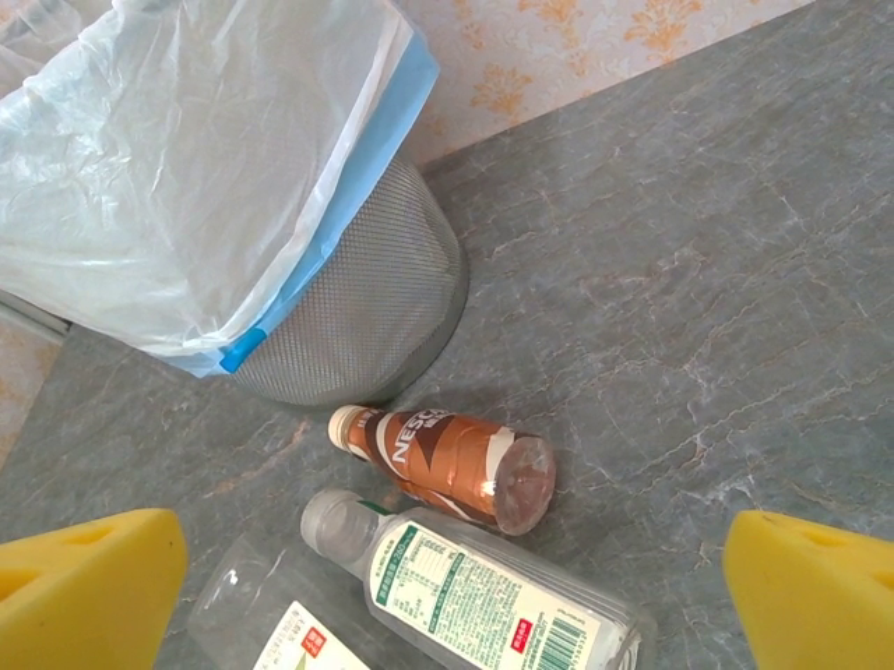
Q1. If you scatter-plot the objects' pixel coordinates on matplotlib's default y-up axes without inverting them, which of the green-label bottle at (x=482, y=593) or the brown bottle at (x=440, y=461) is plotted higher?
A1. The green-label bottle

Q2. Using top-left origin pixel coordinates, which of the green-label bottle at (x=482, y=593) or the brown bottle at (x=440, y=461) has the maximum vertical coordinate?
A2. The green-label bottle

